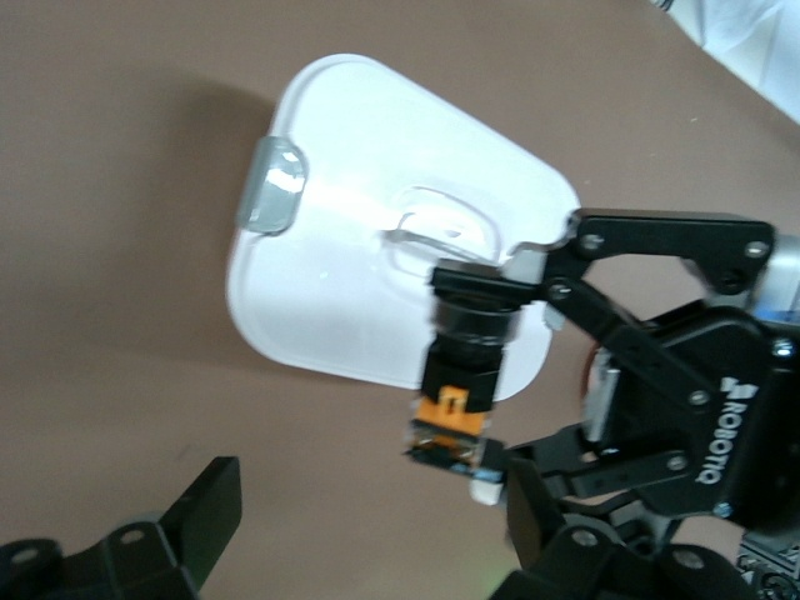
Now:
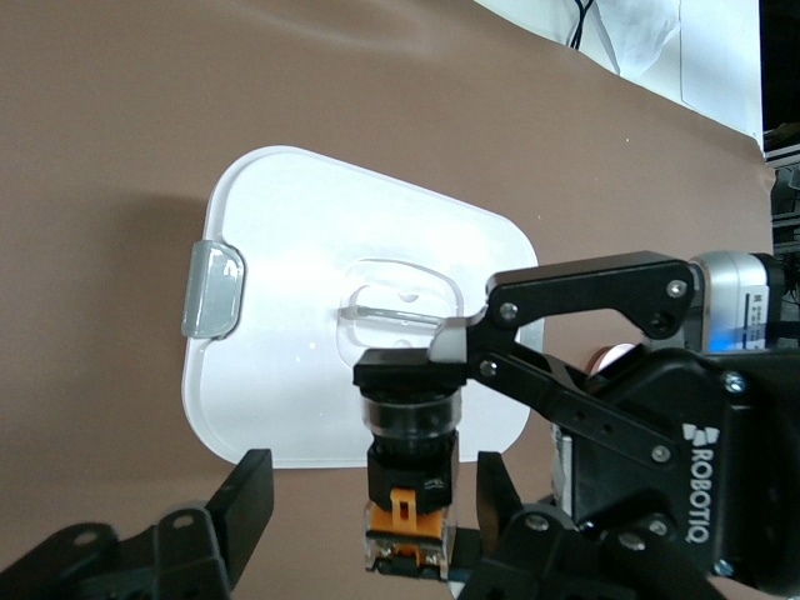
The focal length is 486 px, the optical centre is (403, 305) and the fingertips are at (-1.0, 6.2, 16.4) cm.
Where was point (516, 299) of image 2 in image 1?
[602, 232]
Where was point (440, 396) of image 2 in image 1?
[505, 310]
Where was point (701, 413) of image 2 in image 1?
[744, 370]
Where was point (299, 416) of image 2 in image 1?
[334, 324]
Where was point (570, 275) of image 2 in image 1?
[659, 219]
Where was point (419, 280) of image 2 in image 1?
[464, 218]
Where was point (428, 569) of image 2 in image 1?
[458, 464]
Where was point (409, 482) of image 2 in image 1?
[461, 381]
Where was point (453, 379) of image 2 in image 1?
[520, 297]
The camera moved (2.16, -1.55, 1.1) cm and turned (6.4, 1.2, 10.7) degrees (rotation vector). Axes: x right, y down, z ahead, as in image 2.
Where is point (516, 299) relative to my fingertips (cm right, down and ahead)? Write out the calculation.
In image 1: (602, 232)
Lens distortion: small
With the camera's turn undone = (602, 232) rotated by (-6.4, -1.2, -10.7) degrees = (576, 253)
Parallax in x = 576 - 516 = 60 px
Pixels from centre = 576 - 403 = 173 px
Depth = (focal length * move right - pixels from centre * move ahead) / parallax = (486 * 2.16 - 173 * 1.1) / 60 = (1049.76 - 190.3) / 60 = 859.46 / 60 = 14.3 cm
Right of the camera = (x - centre x) * depth / focal length = (516 - 403) * 14.3 / 486 = 3.3 cm
Down from the camera = (y - centre y) * depth / focal length = (299 - 305) * 14.3 / 486 = -0.2 cm
From the fingertips = (right, down, depth) - fingertips = (3.3, -0.2, 14.3) - (-1.0, 6.2, 16.4) = (4.3, -6.4, -2.1) cm
If I closed now, would that point be between the fingertips? no
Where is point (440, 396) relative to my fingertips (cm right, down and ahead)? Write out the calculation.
In image 1: (505, 310)
Lens distortion: small
With the camera's turn undone = (505, 310) rotated by (-6.4, -1.2, -10.7) degrees = (499, 346)
Parallax in x = 499 - 440 = 59 px
Pixels from centre = 499 - 403 = 96 px
Depth = (focal length * move right - pixels from centre * move ahead) / parallax = (486 * 2.16 - 96 * 1.1) / 59 = (1049.76 - 105.6) / 59 = 944.16 / 59 = 16.0 cm
Right of the camera = (x - centre x) * depth / focal length = (440 - 403) * 16.0 / 486 = 1.2 cm
Down from the camera = (y - centre y) * depth / focal length = (396 - 305) * 16.0 / 486 = 3.0 cm
From the fingertips = (right, down, depth) - fingertips = (1.2, 3.0, 16.0) - (-1.0, 6.2, 16.4) = (2.2, -3.2, -0.4) cm
If I closed now, would that point be between the fingertips? no
